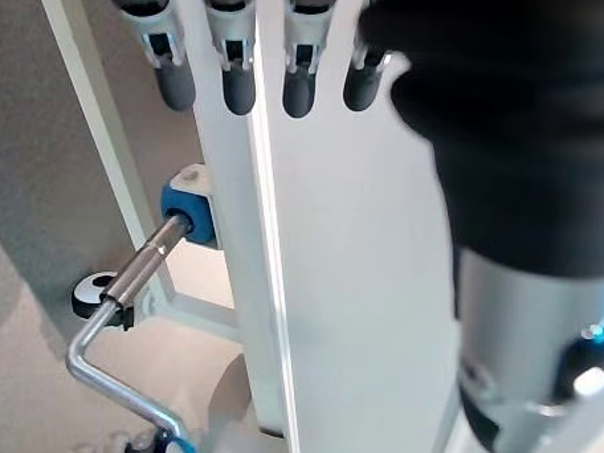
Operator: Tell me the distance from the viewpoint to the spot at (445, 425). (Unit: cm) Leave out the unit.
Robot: 25.6
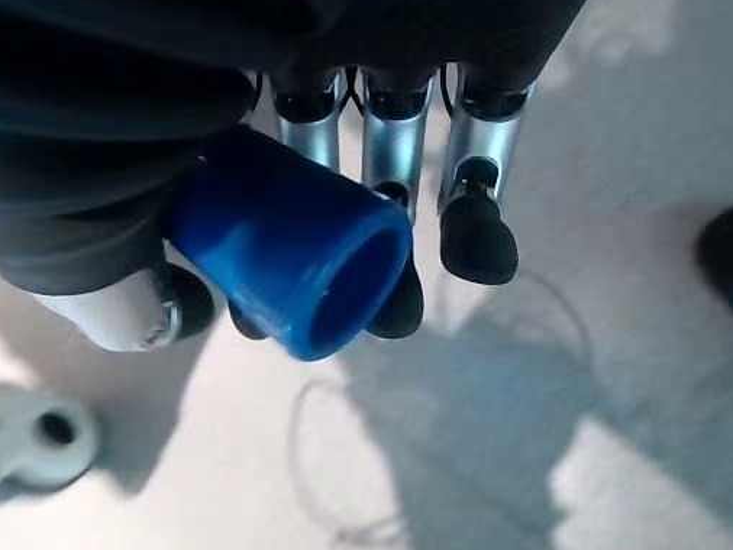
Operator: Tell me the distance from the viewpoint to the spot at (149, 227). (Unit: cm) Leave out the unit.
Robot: 7.4
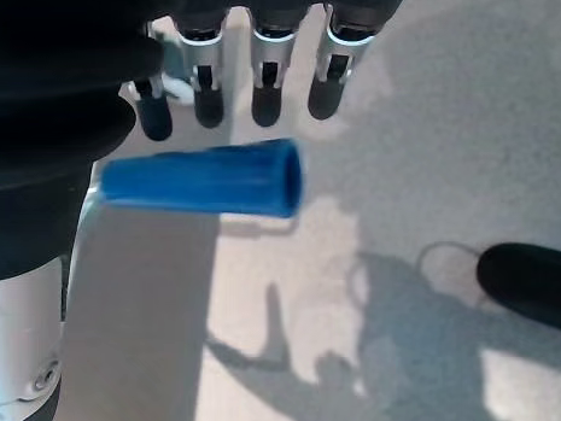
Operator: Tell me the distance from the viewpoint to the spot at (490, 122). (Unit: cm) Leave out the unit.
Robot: 46.2
